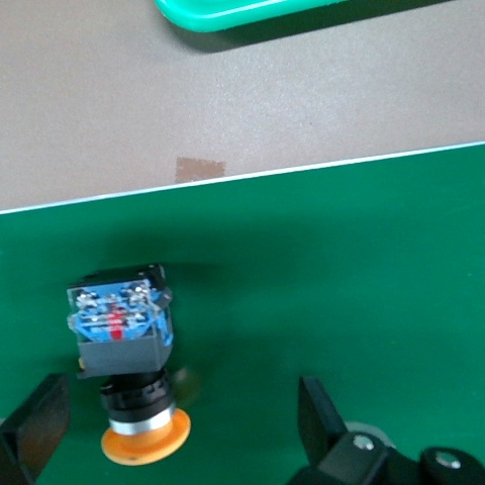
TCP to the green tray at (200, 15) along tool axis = 5.2 centimeters.
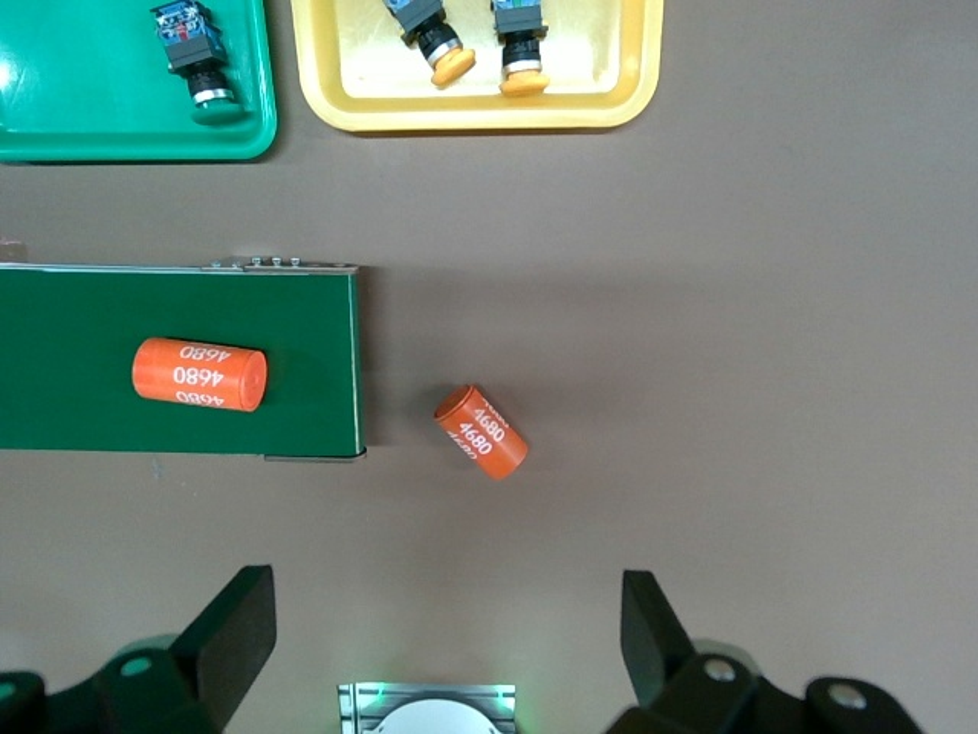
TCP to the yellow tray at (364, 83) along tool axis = 32.5 centimeters.
